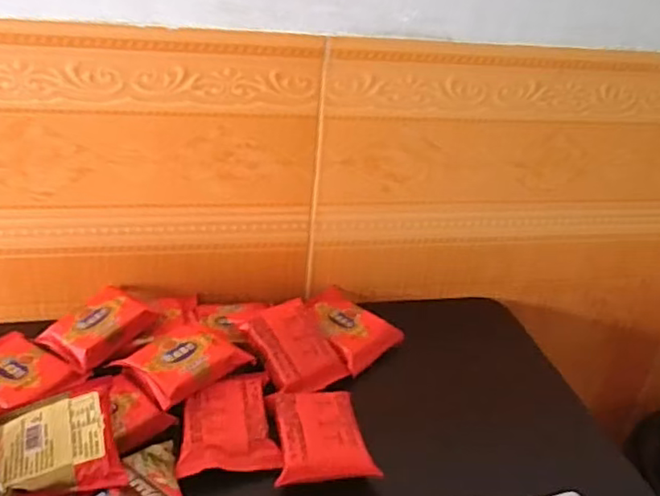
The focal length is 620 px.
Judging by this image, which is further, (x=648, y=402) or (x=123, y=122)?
(x=648, y=402)

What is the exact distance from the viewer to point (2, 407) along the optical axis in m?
0.430

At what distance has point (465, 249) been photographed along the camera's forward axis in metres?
0.608

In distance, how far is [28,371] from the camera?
462 millimetres

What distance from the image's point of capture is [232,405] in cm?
44.9

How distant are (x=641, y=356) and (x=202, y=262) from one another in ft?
1.720

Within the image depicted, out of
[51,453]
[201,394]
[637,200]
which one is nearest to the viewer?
[51,453]

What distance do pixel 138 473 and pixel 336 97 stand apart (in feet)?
1.039

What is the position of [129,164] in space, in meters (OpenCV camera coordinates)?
(-0.162, -0.068, 0.501)

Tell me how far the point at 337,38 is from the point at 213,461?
0.326 m

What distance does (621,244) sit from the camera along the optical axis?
25.54 inches

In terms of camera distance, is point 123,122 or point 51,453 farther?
point 123,122

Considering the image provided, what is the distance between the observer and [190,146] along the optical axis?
503mm

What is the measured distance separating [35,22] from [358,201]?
28.9 centimetres

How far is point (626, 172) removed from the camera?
604 millimetres

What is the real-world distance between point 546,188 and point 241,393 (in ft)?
1.131

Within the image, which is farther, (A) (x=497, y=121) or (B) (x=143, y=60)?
(A) (x=497, y=121)

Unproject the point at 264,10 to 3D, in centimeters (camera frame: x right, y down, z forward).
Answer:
(-4.9, -17.9, 46.5)

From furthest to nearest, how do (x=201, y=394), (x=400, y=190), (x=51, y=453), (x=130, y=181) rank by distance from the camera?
(x=400, y=190), (x=130, y=181), (x=201, y=394), (x=51, y=453)

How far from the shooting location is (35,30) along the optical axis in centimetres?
43.5

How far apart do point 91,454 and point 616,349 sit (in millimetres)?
594

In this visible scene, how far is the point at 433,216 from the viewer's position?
0.582 meters

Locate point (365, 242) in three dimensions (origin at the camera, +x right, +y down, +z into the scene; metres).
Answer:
(0.033, -0.005, 0.582)
